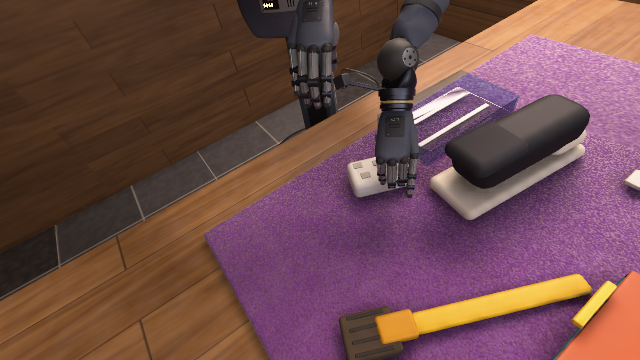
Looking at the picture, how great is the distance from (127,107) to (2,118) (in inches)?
19.84

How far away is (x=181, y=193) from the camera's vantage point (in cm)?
188.6

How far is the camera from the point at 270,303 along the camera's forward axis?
1.838 feet

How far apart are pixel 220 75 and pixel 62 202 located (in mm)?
1159

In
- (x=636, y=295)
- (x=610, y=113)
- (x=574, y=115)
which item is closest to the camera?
(x=636, y=295)

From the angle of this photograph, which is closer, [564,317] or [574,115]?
[564,317]

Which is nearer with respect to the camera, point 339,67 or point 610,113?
point 610,113

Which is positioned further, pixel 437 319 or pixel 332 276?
pixel 332 276

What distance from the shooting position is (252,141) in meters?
2.12

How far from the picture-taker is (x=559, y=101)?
2.008 feet

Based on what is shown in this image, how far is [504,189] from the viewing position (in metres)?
0.61

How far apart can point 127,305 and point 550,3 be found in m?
1.64

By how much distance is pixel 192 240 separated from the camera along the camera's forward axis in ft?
2.27

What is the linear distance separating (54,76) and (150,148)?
57.7 cm

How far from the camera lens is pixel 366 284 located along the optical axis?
1.832 ft

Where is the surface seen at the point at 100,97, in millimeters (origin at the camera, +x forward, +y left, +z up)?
(1636, 1129, 425)

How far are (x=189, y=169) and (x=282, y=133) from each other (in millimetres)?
638

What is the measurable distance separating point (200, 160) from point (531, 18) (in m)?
1.85

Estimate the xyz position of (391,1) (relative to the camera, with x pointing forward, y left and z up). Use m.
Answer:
(2.385, -0.536, 1.339)

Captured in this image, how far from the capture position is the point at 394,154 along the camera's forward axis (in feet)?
1.82

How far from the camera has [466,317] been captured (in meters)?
0.48

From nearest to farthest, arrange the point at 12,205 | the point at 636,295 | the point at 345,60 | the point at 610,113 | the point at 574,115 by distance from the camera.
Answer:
1. the point at 636,295
2. the point at 574,115
3. the point at 610,113
4. the point at 12,205
5. the point at 345,60

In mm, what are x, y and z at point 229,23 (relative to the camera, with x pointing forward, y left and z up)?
(1802, 513, 887)
